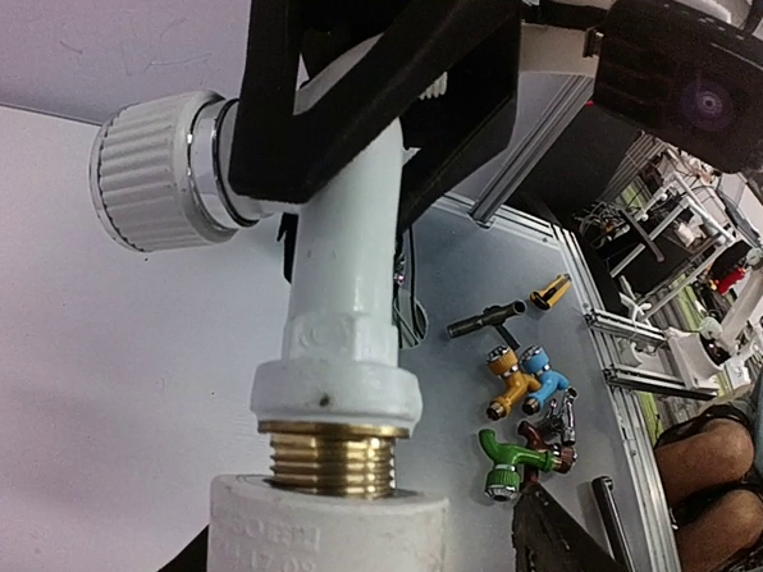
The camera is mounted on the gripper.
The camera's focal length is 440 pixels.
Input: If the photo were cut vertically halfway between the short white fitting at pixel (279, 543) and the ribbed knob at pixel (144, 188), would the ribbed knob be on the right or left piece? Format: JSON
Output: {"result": "left"}
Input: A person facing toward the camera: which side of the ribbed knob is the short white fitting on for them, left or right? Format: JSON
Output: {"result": "left"}
